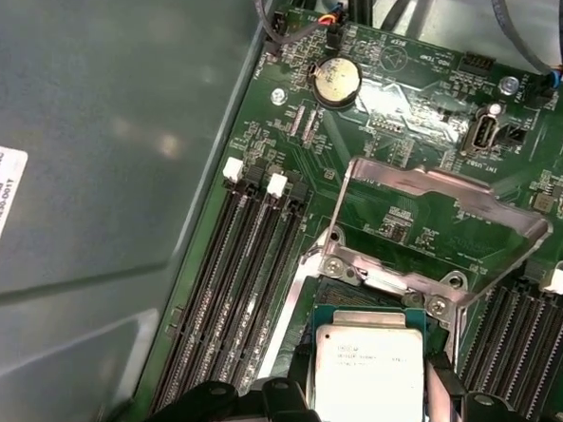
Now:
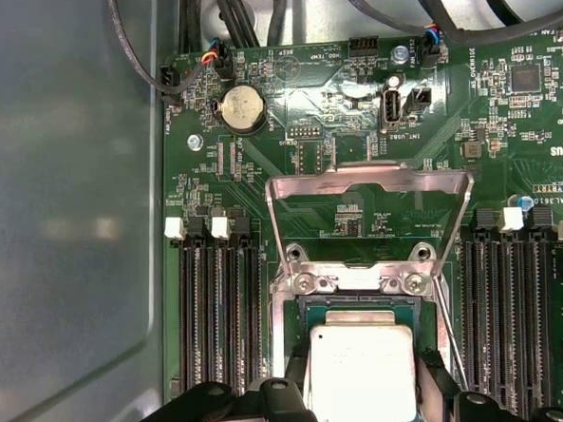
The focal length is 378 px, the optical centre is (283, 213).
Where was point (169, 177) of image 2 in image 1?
[242, 120]
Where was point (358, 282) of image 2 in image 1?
[384, 285]
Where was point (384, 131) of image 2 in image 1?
[463, 153]
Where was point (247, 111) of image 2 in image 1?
[341, 85]
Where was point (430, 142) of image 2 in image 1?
[504, 180]
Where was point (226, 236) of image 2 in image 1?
[279, 195]
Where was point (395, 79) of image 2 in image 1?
[498, 107]
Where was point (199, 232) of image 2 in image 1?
[256, 182]
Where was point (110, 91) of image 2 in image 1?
[226, 17]
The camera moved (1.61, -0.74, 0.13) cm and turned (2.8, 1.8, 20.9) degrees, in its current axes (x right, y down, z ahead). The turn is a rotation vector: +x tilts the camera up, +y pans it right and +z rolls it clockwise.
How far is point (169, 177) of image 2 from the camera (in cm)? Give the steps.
In image 1: (242, 120)
Lens distortion: small
Without the rotation = (242, 120) rotated by (-2.8, -1.8, -20.9) degrees = (204, 161)
Shift in x = 204 - 169 = 35 px
Pixels from centre = 204 - 283 = -79 px
Depth = (focal length * move right - pixels from centre * move ahead) / shift = (378 * 1.61 - (-79) * 0.13) / 35 = (608.58 - (-10.27)) / 35 = 618.85 / 35 = 17.7 cm
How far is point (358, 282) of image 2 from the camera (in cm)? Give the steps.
In image 1: (384, 285)
Lens distortion: small
Without the rotation = (384, 285) rotated by (-2.8, -1.8, -20.9) degrees = (395, 264)
Shift in x = 395 - 358 = 37 px
Pixels from centre = 395 - 283 = 112 px
Depth = (focal length * move right - pixels from centre * move ahead) / shift = (378 * 1.61 - 112 * 0.13) / 37 = (608.58 - 14.56) / 37 = 594.02 / 37 = 16.1 cm
